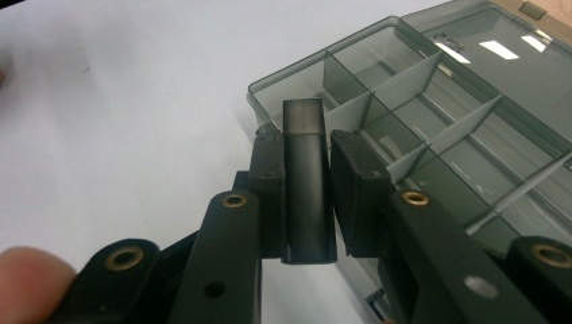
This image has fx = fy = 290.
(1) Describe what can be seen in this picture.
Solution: A black gripper holds a small dark rectangular object above a white surface, next to an open clear plastic case with compartments.
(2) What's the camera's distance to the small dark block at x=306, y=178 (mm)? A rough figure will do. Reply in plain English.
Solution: Somewhere near 101 mm.
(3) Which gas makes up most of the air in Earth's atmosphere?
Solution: Nitrogen
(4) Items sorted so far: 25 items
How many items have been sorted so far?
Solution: 25 items
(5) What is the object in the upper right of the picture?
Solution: A clear plastic compartment case
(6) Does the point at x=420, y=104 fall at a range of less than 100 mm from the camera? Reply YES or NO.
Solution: NO.
